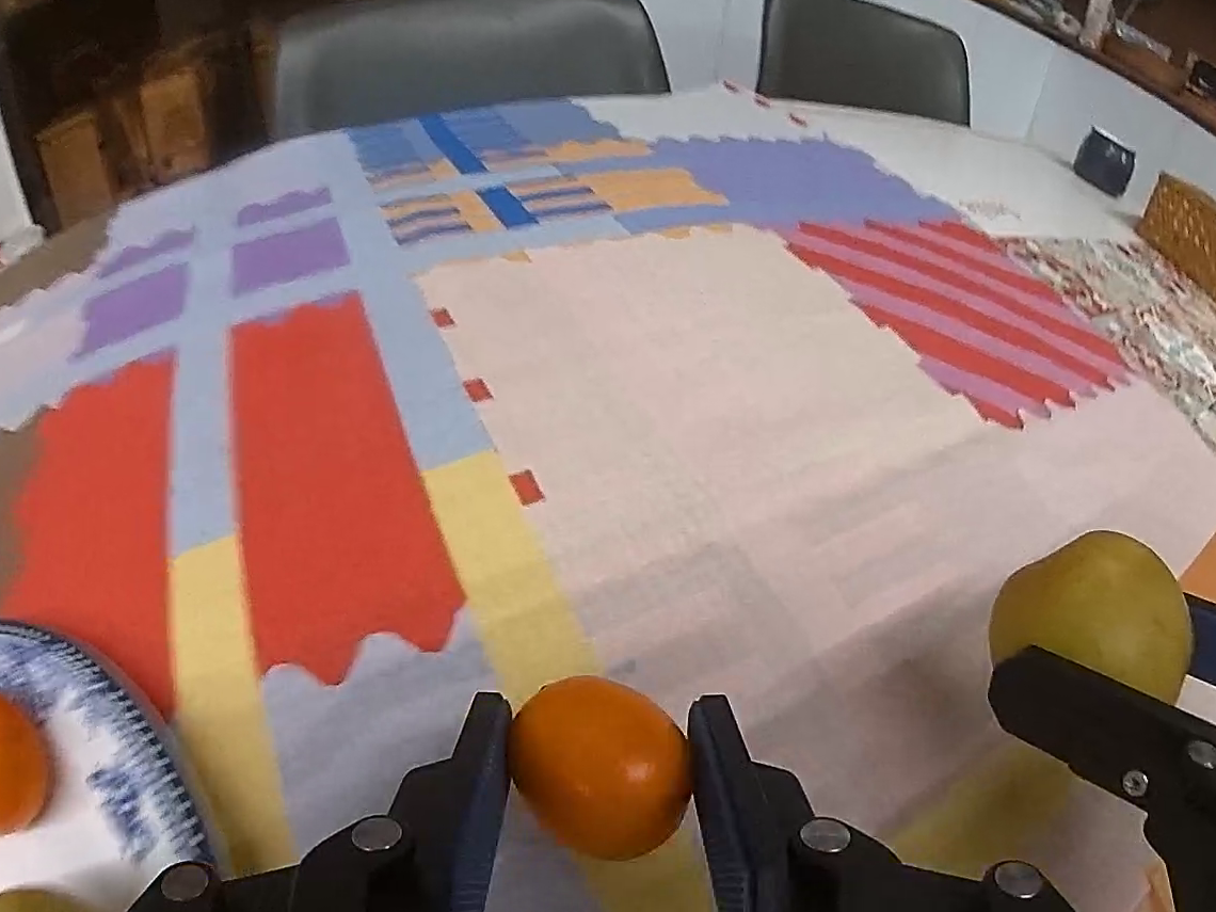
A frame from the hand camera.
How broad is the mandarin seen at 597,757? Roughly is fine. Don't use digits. Three centimetres.
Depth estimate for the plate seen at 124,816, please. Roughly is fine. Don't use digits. Twelve centimetres.
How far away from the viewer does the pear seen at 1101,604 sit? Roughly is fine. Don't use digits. Ten centimetres.
